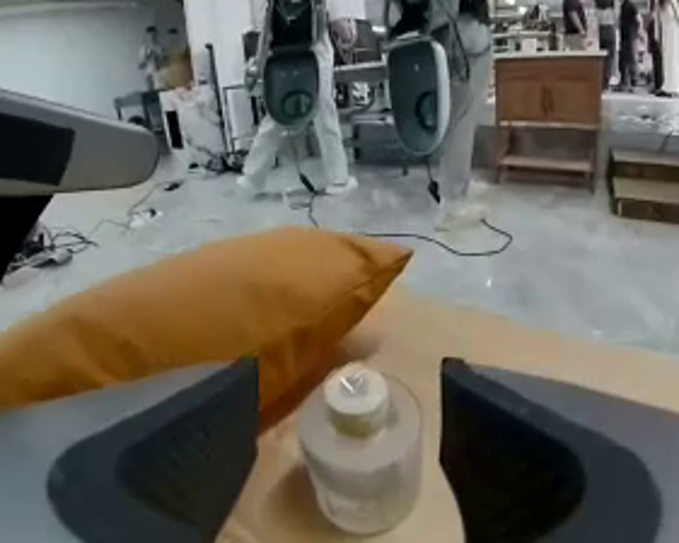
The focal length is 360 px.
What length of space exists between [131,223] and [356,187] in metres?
1.35

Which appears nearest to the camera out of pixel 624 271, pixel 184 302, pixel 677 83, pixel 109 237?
pixel 184 302

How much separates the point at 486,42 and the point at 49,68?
5.65 metres

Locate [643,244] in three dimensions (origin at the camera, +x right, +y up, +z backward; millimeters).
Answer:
(1151, 43, -1150)

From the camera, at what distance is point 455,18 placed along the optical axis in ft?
3.27

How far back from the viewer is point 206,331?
214 millimetres

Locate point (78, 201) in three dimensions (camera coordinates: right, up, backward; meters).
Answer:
(-2.114, 0.470, -2.578)

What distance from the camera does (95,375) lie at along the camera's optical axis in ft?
0.60

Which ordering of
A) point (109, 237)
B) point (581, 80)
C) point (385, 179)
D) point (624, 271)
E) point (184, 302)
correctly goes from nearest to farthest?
point (184, 302) < point (624, 271) < point (581, 80) < point (109, 237) < point (385, 179)

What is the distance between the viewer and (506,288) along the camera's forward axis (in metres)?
1.10

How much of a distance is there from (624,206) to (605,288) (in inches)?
24.80

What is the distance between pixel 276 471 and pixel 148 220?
6.858 ft

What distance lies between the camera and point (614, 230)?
4.209ft

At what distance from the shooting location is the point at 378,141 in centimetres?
252.3

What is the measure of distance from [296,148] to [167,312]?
3196 mm

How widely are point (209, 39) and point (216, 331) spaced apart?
436.4 cm

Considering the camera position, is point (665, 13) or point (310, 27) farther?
point (665, 13)

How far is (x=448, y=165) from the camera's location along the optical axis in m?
1.41

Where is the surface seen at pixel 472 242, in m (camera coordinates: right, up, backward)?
(0.520, 0.101, -1.385)

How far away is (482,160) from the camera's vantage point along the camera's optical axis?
88.13 inches

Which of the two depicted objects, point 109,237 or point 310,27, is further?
point 109,237

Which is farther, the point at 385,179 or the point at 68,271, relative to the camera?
the point at 385,179

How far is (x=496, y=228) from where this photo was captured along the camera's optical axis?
1.47 meters
